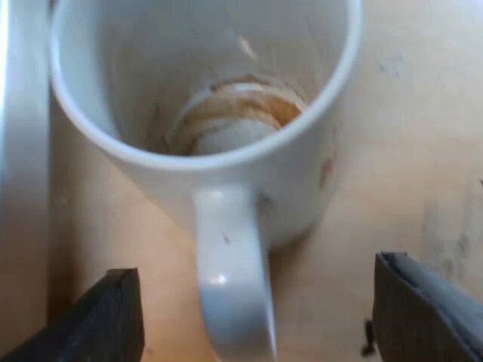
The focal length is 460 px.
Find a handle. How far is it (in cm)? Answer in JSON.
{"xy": [230, 271], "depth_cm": 10.9}
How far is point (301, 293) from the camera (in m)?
0.185
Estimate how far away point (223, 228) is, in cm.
11.2
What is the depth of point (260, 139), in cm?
21.0
